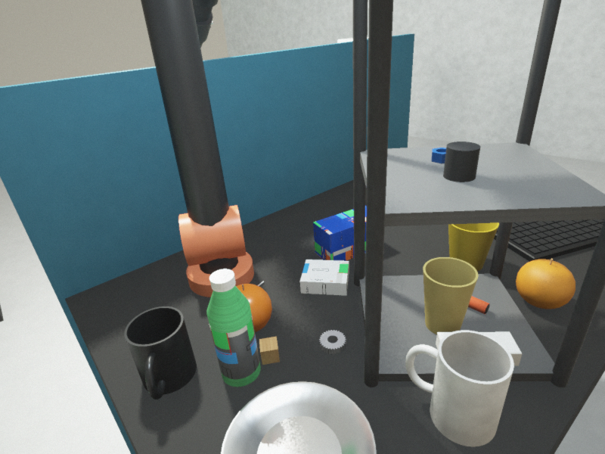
Query: The cup at <471, 242> and the cube at <269, 350>: which is further from the camera?
Options: the cup | the cube
Result: the cup
Query: Nearer to camera: the bottle at <232, 331>, or the gear at <333, 346>?
Options: the gear | the bottle
Result: the bottle
Query: What distance separates the cup at <471, 242> from the cube at <269, 350>?
Options: 15.7 inches | 23.9 inches
Result: 15.7 inches
Query: Estimate the camera's range to the surface at <345, 189>.
Options: 11.0 inches | 21.9 inches | 43.3 inches
Result: 43.3 inches
